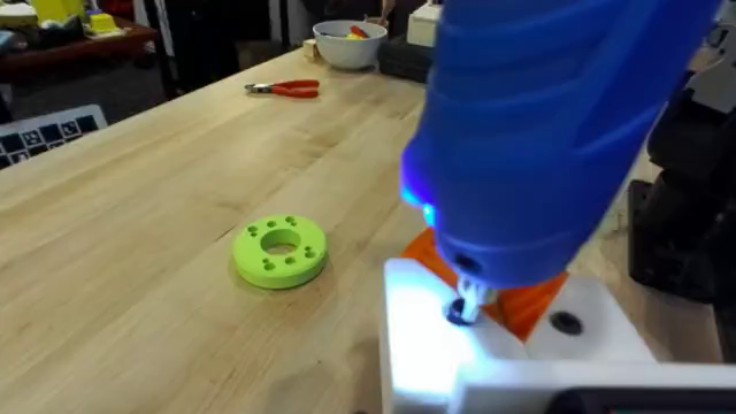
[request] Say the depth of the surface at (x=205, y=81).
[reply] The distance between the lens and the surface at (x=205, y=81) is 2.595m.
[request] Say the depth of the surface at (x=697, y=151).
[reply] The distance between the lens and the surface at (x=697, y=151) is 0.350m.
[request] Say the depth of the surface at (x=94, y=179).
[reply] The distance between the lens and the surface at (x=94, y=179) is 0.506m.
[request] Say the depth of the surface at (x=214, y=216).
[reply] The distance between the lens and the surface at (x=214, y=216) is 0.457m.
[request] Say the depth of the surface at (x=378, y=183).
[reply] The distance between the lens and the surface at (x=378, y=183) is 0.527m.
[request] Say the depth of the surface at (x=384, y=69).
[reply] The distance between the lens and the surface at (x=384, y=69) is 0.850m.
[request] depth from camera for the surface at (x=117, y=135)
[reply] The distance from the camera to the surface at (x=117, y=135) is 0.601m.
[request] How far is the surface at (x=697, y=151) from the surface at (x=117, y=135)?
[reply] The distance from the surface at (x=697, y=151) to the surface at (x=117, y=135) is 0.683m.
